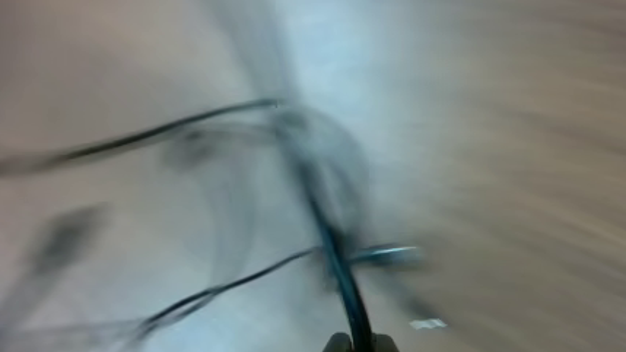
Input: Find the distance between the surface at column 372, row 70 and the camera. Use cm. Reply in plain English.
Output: Looks like 32.2 cm.
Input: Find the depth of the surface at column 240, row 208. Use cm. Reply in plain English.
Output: Looks like 36.5 cm.
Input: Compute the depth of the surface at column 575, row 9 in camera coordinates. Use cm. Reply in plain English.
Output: About 26.1 cm.
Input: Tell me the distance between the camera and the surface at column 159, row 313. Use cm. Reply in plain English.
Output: Approximately 39.3 cm.
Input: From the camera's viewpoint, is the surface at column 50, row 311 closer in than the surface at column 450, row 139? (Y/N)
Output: N.
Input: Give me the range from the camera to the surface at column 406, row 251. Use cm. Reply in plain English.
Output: The camera is 29.6 cm from the surface at column 406, row 251.
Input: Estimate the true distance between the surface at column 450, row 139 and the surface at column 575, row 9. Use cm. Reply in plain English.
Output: My estimate is 10.4 cm.
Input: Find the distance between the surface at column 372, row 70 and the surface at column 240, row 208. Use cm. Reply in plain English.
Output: The distance is about 14.2 cm.
